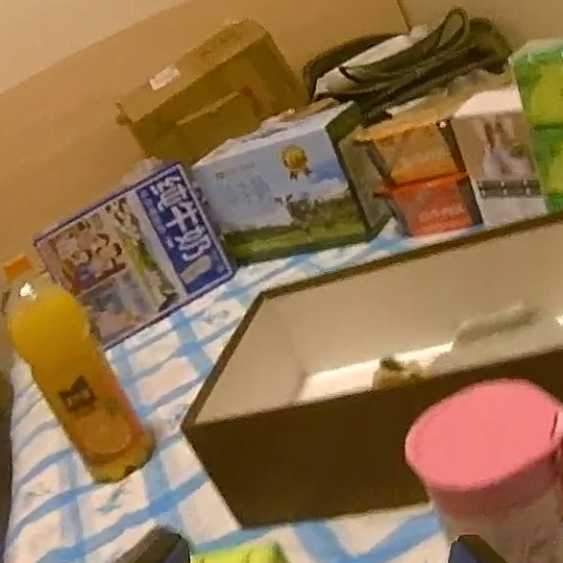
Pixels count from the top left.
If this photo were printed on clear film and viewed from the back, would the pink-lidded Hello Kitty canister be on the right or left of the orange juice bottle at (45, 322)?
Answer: left
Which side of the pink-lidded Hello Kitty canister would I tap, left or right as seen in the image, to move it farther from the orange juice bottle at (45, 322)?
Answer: left
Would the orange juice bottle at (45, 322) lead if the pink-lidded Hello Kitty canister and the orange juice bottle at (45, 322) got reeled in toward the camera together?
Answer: no
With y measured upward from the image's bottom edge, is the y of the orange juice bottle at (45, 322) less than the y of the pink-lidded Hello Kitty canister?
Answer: no
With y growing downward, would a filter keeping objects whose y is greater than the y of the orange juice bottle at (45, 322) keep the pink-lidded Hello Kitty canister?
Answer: yes
